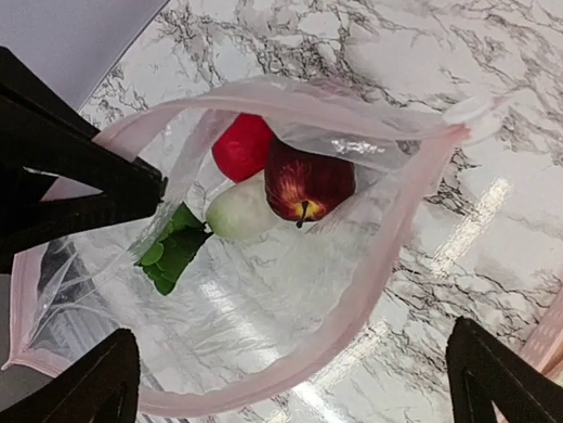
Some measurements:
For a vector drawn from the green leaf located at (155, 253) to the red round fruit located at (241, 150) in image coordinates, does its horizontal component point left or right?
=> right
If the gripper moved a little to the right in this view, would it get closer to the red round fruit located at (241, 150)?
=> no
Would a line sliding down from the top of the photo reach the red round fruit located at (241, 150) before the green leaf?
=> yes
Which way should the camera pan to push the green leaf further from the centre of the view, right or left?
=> right
